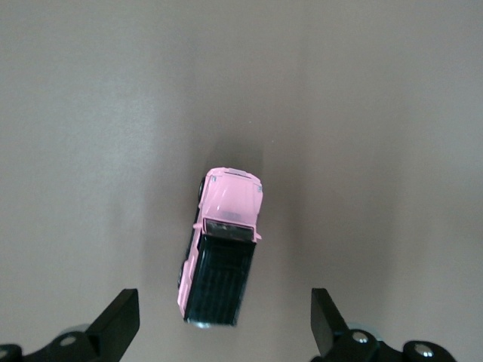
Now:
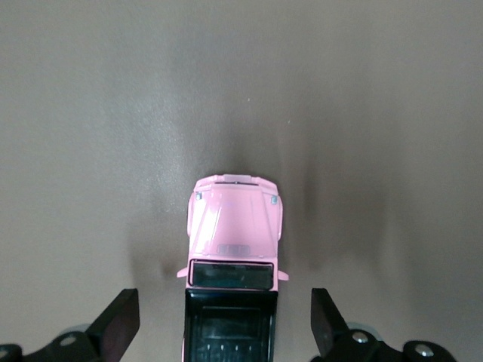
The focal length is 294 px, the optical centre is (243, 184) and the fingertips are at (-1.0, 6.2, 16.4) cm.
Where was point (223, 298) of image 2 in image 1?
[223, 243]
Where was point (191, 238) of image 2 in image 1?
[204, 205]
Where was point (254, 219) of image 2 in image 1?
[246, 199]
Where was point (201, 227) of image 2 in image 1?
[213, 199]
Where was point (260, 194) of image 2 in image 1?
[252, 184]
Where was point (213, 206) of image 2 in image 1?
[222, 187]
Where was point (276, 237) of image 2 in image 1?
[256, 212]
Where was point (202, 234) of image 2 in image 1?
[213, 203]
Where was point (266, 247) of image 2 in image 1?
[250, 217]
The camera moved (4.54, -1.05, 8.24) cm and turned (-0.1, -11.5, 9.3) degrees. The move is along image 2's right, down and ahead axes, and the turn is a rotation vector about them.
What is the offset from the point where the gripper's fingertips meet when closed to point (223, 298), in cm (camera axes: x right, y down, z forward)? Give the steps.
In image 1: (223, 243)
Lens distortion: small
With the camera's turn undone = (223, 243) rotated by (0.1, 11.5, -9.3) degrees = (292, 241)
Parallax in x = 292 − 223 = 69 px
Pixels from centre = 292 − 243 = 49 px
Depth = (focal length × move right − pixels from centre × move ahead) / parallax = (294 × 4.54 − 49 × 8.24) / 69 = (1334.76 − 403.76) / 69 = 931 / 69 = 13.5 cm
Right of the camera = (x − centre x) × depth / focal length = (223 − 243) × 13.5 / 294 = -0.9 cm
Down from the camera = (y − centre y) × depth / focal length = (298 − 184) × 13.5 / 294 = 5.2 cm
From the fingertips = (right, down, depth) − fingertips = (-0.9, 5.2, 13.5) − (-1.0, 6.2, 16.4) = (0.1, -1.0, -2.9) cm
Would closing now pinch that exact spot? maybe
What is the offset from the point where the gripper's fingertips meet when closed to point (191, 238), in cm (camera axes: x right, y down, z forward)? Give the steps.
In image 1: (204, 205)
Lens distortion: small
With the camera's turn undone = (204, 205) rotated by (0.1, 11.5, -9.3) degrees = (267, 206)
Parallax in x = 267 − 191 = 76 px
Pixels from centre = 267 − 243 = 24 px
Depth = (focal length × move right − pixels from centre × move ahead) / parallax = (294 × 4.54 − 24 × 8.24) / 76 = (1334.76 − 197.76) / 76 = 1137 / 76 = 15.0 cm
Right of the camera = (x − centre x) × depth / focal length = (191 − 243) × 15.0 / 294 = -2.7 cm
Down from the camera = (y − centre y) × depth / focal length = (238 − 184) × 15.0 / 294 = 2.8 cm
From the fingertips = (right, down, depth) − fingertips = (-2.7, 2.8, 15.0) − (-1.0, 6.2, 16.4) = (-1.7, -3.4, -1.4) cm
Would closing now pinch that exact spot? no
